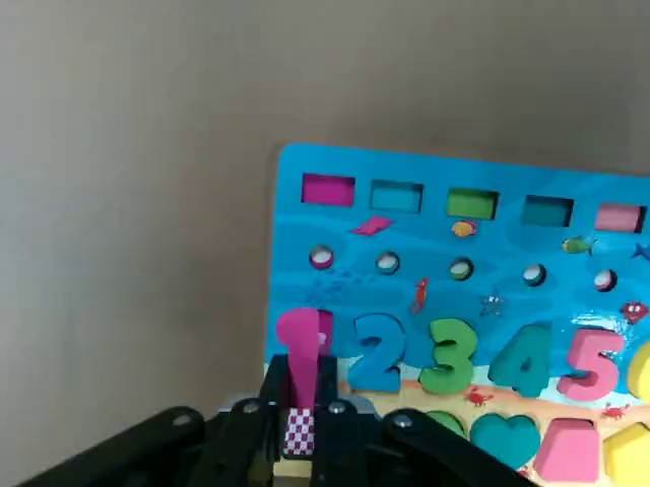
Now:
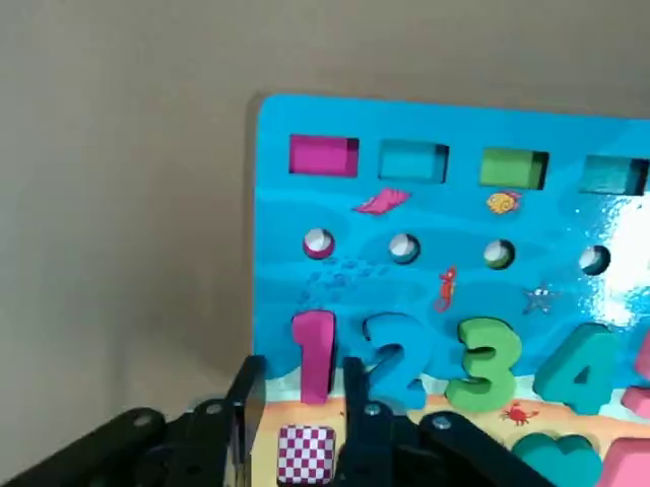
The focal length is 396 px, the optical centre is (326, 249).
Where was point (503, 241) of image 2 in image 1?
[464, 259]
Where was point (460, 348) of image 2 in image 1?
[430, 342]
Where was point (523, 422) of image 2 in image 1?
[481, 404]
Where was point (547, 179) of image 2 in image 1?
[497, 212]
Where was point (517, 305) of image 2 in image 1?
[475, 309]
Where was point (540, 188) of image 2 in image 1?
[492, 218]
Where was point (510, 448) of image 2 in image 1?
[469, 428]
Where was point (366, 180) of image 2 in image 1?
[359, 209]
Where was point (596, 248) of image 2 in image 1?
[536, 265]
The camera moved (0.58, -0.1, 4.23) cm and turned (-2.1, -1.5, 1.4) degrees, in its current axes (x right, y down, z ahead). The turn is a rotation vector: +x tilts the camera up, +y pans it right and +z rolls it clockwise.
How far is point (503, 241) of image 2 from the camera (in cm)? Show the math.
Same point in image 1: (464, 259)
Lens distortion: small
Corrected for the turn = (464, 259) rotated by (2.1, 1.5, -1.4) degrees = (476, 241)
Disparity in x = 476 − 503 = -27 px
Pixels from centre = 476 − 326 = 150 px
Depth = (focal length × move right − pixels from centre × move ahead) ÷ disparity = (396 × 0.58 − 150 × 4.23) ÷ (-27) = (229.68 − 634.5) ÷ (-27) = -404.82 ÷ (-27) = 15.0 cm
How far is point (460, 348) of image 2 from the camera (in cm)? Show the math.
Same point in image 1: (430, 342)
Lens distortion: small
Corrected for the turn = (430, 342) rotated by (2.1, 1.5, -1.4) degrees = (442, 325)
Disparity in y = 325 − 348 = -23 px
Pixels from centre = 325 − 249 = 76 px
Depth = (focal length × move down − pixels from centre × move ahead) ÷ disparity = (396 × (-0.1) − 76 × 4.23) ÷ (-23) = (-39.6 − 321.48) ÷ (-23) = -361.08 ÷ (-23) = 15.7 cm
